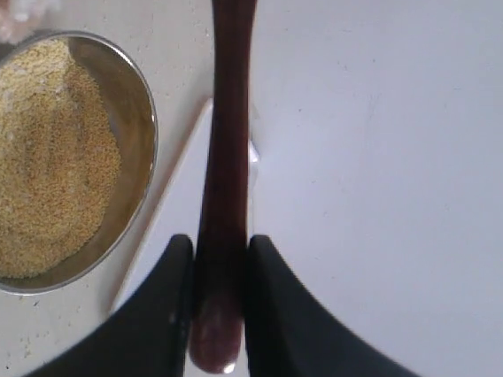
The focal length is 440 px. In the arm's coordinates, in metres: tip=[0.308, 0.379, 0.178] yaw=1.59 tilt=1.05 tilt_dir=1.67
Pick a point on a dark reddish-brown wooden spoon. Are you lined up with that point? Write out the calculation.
Dark reddish-brown wooden spoon: at (228, 124)
Spot straight below the gripper: left of the picture
Gap right in the picture: about -0.001 m
Gap up in the picture: about 0.040 m
Picture right, in the arm's axes = (cos(yaw), sin(yaw)) = (cos(1.59), sin(1.59)) = (-0.019, 1.000)
Picture up, in the arm's axes = (-sin(yaw), cos(yaw)) = (-1.000, -0.019)
Move = gap right * picture right + gap up * picture up = -0.001 * (-0.019, 1.000) + 0.040 * (-1.000, -0.019) = (-0.040, -0.002) m
Target = tip + move = (0.308, 0.379) + (-0.040, -0.002) = (0.268, 0.377) m
Length of the move = sqrt((-0.040)^2 + (-0.002)^2) = 0.040 m
Lined up (within 0.02 m)? 0.040 >= 0.02, so no
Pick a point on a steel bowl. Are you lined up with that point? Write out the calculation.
Steel bowl: at (139, 124)
Spot straight below the gripper: left of the picture
Gap right in the picture: about 0.122 m
Gap up in the picture: about 0.000 m
Picture right, in the arm's axes = (cos(yaw), sin(yaw)) = (cos(1.59), sin(1.59)) = (-0.019, 1.000)
Picture up, in the arm's axes = (-sin(yaw), cos(yaw)) = (-1.000, -0.019)
Move = gap right * picture right + gap up * picture up = 0.122 * (-0.019, 1.000) + 0.000 * (-1.000, -0.019) = (-0.002, 0.122) m
Target = tip + move = (0.308, 0.379) + (-0.002, 0.122) = (0.306, 0.501) m
Length of the move = sqrt((-0.002)^2 + 0.122^2) = 0.122 m
Lined up (within 0.02 m)? 0.122 >= 0.02, so no
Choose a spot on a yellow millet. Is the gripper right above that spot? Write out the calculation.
Yellow millet: at (33, 159)
Spot straight below the gripper: left of the picture
Gap right in the picture: about 0.061 m
Gap up in the picture: about -0.013 m
Picture right, in the arm's axes = (cos(yaw), sin(yaw)) = (cos(1.59), sin(1.59)) = (-0.019, 1.000)
Picture up, in the arm's axes = (-sin(yaw), cos(yaw)) = (-1.000, -0.019)
Move = gap right * picture right + gap up * picture up = 0.061 * (-0.019, 1.000) + (-0.013) * (-1.000, -0.019) = (0.012, 0.061) m
Target = tip + move = (0.308, 0.379) + (0.012, 0.061) = (0.320, 0.440) m
Length of the move = sqrt(0.012^2 + 0.061^2) = 0.062 m
Lined up (within 0.02 m)? 0.062 >= 0.02, so no
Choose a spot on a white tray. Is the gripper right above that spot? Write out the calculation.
White tray: at (366, 134)
Spot straight below the gripper: left of the picture
Gap right in the picture: about 0.407 m
Gap up in the picture: about -0.054 m
Picture right, in the arm's axes = (cos(yaw), sin(yaw)) = (cos(1.59), sin(1.59)) = (-0.019, 1.000)
Picture up, in the arm's axes = (-sin(yaw), cos(yaw)) = (-1.000, -0.019)
Move = gap right * picture right + gap up * picture up = 0.407 * (-0.019, 1.000) + (-0.054) * (-1.000, -0.019) = (0.046, 0.408) m
Target = tip + move = (0.308, 0.379) + (0.046, 0.408) = (0.354, 0.787) m
Length of the move = sqrt(0.046^2 + 0.408^2) = 0.411 m
Lined up (within 0.02 m)? 0.411 >= 0.02, so no
